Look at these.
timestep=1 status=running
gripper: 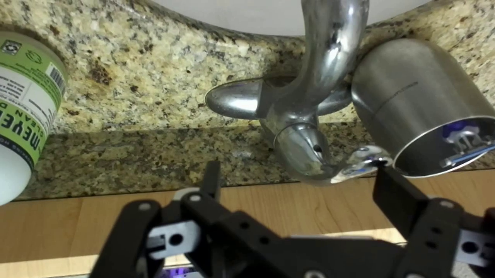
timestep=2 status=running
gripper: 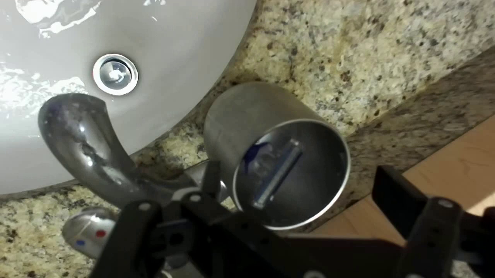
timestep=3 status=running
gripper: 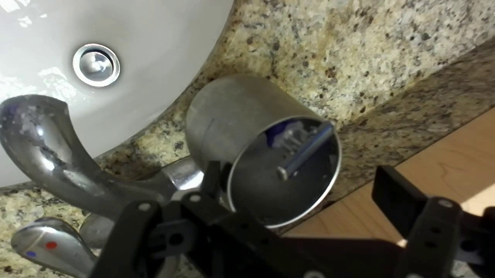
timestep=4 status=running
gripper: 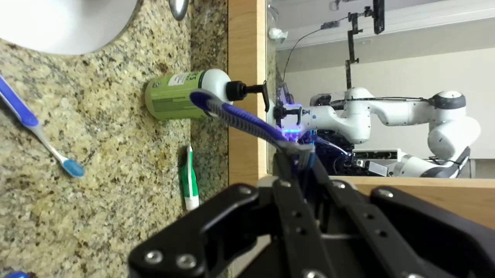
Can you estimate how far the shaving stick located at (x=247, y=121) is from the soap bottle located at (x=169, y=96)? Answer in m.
0.265
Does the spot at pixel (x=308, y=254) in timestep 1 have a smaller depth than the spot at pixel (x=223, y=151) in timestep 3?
yes
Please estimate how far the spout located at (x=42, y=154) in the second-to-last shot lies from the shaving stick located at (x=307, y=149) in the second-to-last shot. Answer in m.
0.154
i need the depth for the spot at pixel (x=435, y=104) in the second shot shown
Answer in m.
0.300
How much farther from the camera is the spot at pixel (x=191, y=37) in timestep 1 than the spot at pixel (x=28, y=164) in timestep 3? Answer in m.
0.081
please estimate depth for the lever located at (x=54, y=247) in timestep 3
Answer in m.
0.131
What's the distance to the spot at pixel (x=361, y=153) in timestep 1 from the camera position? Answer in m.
0.158
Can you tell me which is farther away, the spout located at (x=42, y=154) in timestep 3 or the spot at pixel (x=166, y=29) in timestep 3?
spot at pixel (x=166, y=29) in timestep 3
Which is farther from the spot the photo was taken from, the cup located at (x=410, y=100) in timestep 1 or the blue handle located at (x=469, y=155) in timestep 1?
cup
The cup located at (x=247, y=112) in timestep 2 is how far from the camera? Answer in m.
0.187
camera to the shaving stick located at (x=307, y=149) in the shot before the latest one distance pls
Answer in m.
0.176
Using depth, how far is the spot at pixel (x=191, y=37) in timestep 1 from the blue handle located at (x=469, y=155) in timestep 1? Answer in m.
0.223
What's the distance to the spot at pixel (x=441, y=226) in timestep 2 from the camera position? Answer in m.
0.093
